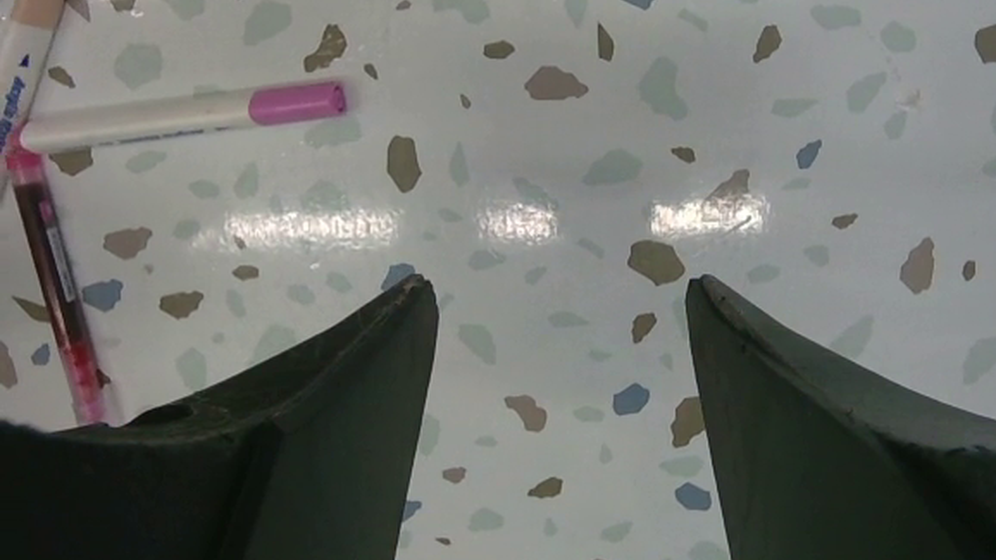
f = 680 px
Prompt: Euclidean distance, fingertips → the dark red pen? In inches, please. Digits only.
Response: 9.1

